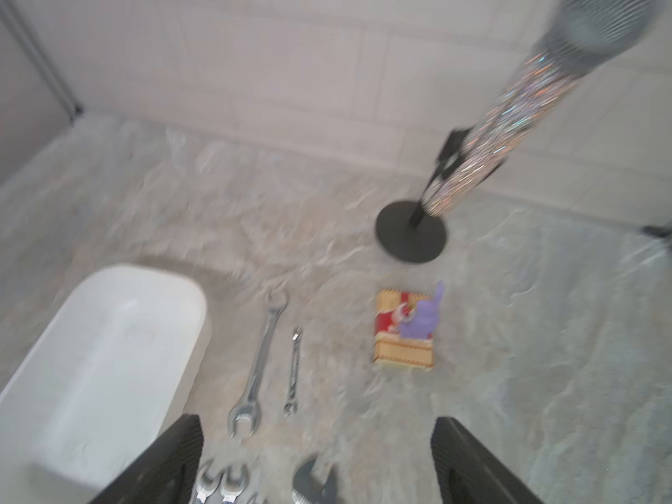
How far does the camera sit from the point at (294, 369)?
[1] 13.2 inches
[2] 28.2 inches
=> [1] 13.2 inches
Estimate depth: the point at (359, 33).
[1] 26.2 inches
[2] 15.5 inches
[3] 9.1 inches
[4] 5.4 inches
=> [2] 15.5 inches
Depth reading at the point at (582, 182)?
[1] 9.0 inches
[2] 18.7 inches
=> [2] 18.7 inches
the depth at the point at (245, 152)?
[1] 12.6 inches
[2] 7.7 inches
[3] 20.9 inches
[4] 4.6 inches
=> [3] 20.9 inches
